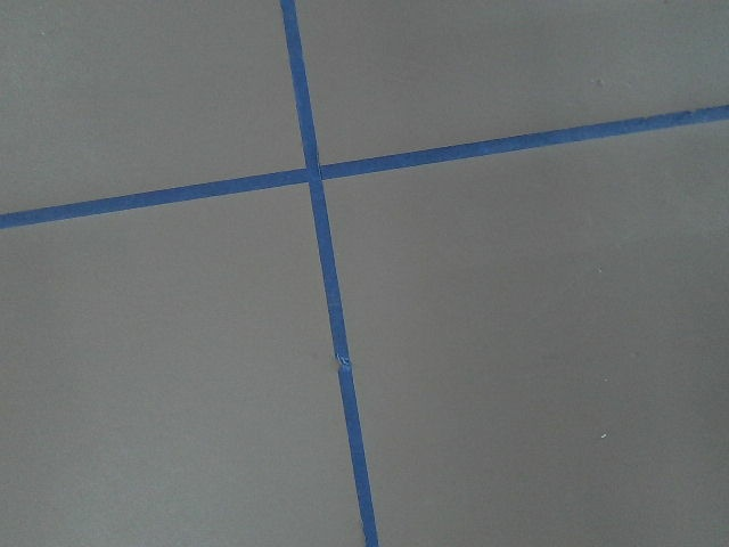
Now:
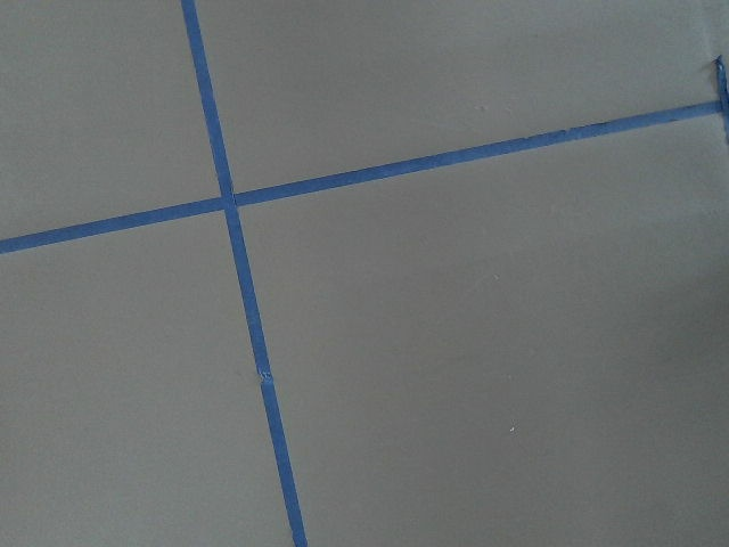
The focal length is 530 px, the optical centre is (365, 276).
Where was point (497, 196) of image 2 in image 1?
[607, 181]
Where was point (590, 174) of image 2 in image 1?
[714, 162]
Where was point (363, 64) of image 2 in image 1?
[469, 27]
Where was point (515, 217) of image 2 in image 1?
[626, 205]
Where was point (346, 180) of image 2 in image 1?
[442, 156]
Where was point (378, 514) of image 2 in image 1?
[453, 513]
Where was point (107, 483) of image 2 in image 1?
[176, 460]
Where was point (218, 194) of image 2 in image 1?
[302, 165]
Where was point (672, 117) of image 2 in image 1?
out of view
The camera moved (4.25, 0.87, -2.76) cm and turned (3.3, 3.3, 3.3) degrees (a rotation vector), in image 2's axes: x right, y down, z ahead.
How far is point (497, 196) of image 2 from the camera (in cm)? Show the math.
In image 1: (607, 181)
Lens distortion: small
With the camera's turn undone = (607, 181) rotated by (-3.3, -3.3, -3.3) degrees = (564, 202)
Disparity in x = 564 − 497 = 67 px
Pixels from centre = 564 − 365 = 199 px
Depth = (focal length × move right − pixels from centre × move ahead) / disparity = (530 × 4.25 − 199 × (-2.76)) / 67 = (2252.5 − (-549.24)) / 67 = 2801.74 / 67 = 41.8 cm
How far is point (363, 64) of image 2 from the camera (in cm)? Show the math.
In image 1: (469, 27)
Lens distortion: small
With the camera's turn undone = (469, 27) rotated by (-3.3, -3.3, -3.3) degrees = (422, 61)
Disparity in x = 422 − 363 = 59 px
Pixels from centre = 422 − 365 = 57 px
Depth = (focal length × move right − pixels from centre × move ahead) / disparity = (530 × 4.25 − 57 × (-2.76)) / 59 = (2252.5 − (-157.32)) / 59 = 2409.82 / 59 = 40.8 cm
